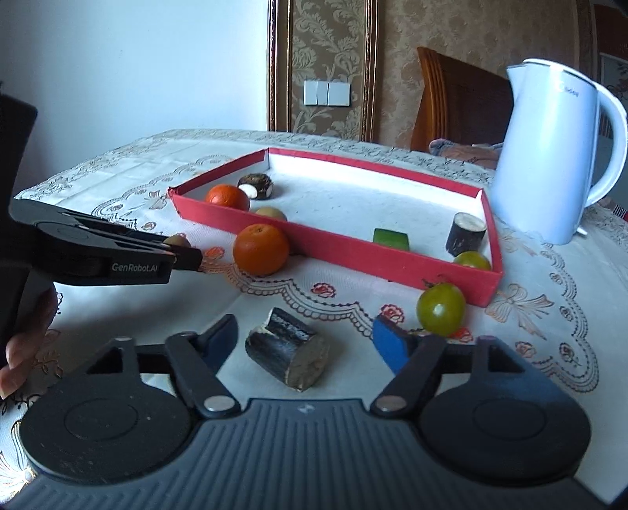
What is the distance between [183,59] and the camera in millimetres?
812

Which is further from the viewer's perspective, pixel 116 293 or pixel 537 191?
pixel 537 191

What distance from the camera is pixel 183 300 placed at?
0.200m

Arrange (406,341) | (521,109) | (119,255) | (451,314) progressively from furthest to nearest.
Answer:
(521,109) → (451,314) → (119,255) → (406,341)

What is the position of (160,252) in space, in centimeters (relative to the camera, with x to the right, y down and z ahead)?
(-8.1, 0.3, 15.2)

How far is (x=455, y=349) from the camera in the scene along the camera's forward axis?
8.1 cm

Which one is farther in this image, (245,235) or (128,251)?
(245,235)

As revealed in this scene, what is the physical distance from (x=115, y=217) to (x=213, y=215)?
0.155 m

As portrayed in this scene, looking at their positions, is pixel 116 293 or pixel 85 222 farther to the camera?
pixel 116 293

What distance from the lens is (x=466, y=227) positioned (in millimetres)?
230

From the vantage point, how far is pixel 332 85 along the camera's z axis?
36.75 inches

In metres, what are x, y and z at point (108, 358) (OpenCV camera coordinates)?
(-0.059, 0.034, 0.070)

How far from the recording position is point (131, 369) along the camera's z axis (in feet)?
0.210

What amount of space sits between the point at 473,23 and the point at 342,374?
1.660m

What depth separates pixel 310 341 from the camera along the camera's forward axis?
13.7 cm

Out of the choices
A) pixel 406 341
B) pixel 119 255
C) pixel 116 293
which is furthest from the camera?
pixel 116 293

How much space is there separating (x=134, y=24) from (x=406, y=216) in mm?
1138

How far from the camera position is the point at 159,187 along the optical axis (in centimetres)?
38.9

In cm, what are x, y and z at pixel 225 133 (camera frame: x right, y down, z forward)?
(-20.9, -30.5, 71.8)

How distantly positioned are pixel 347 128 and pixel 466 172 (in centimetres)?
64.1

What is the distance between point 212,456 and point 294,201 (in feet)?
1.031

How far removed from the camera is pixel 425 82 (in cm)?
99.5

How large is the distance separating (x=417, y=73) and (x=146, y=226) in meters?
1.240
